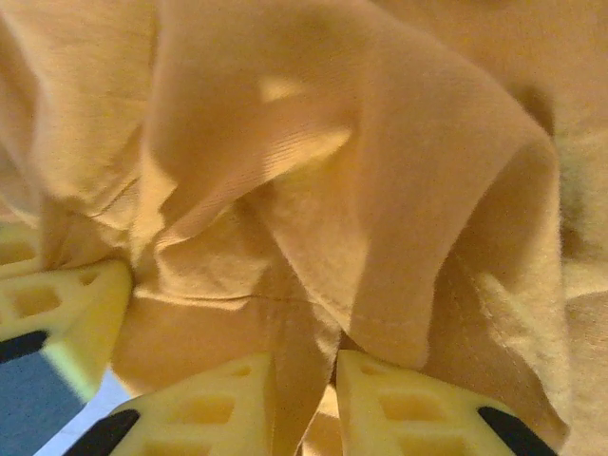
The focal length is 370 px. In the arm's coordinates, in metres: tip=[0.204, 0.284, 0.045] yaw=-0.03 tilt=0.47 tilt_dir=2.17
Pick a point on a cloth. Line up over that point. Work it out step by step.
Cloth: pixel (317, 176)
Going straight down, the gripper lands at: (310, 362)
Gap right in the picture ≈ 0.005 m
Gap up in the picture ≈ 0.047 m
Picture right, in the arm's axes = (cos(yaw), sin(yaw)) = (cos(-0.03), sin(-0.03)) = (1.000, -0.030)
Picture up, in the arm's axes = (-sin(yaw), cos(yaw)) = (0.030, 1.000)
Move = gap right × picture right + gap up × picture up = 0.005 × (1.000, -0.030) + 0.047 × (0.030, 1.000) = (0.006, 0.047) m
Goal = tip + move = (0.204, 0.284) + (0.006, 0.047) = (0.210, 0.331) m
Length of the move = √(0.006² + 0.047²) = 0.047 m
Already lined up (within 0.02 m)? 0.047 ≥ 0.02, so no
